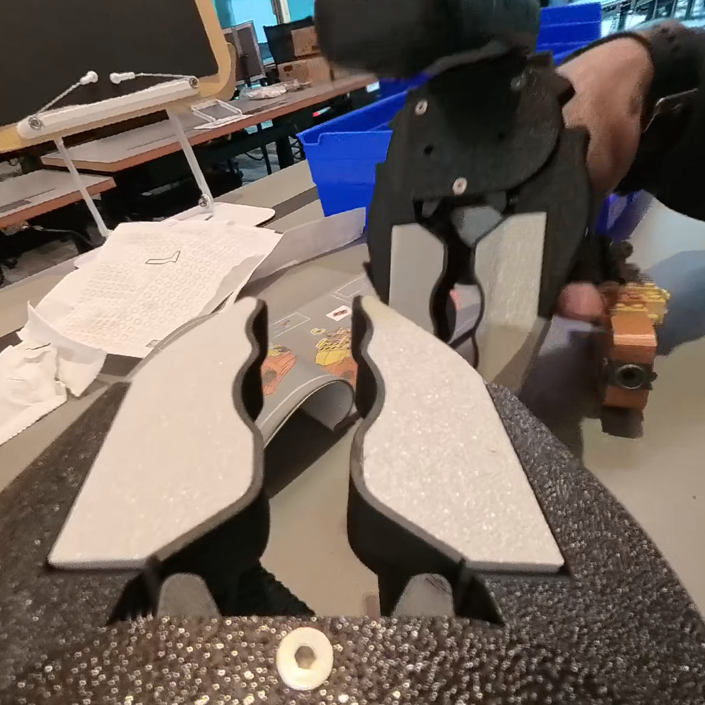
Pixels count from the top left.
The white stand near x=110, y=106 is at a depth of 49.1 cm.
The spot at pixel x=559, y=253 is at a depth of 18.4 cm.
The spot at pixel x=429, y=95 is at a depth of 20.4 cm.
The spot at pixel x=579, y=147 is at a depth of 17.9 cm.
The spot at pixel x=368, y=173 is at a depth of 44.9 cm.
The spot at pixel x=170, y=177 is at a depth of 179.8 cm.
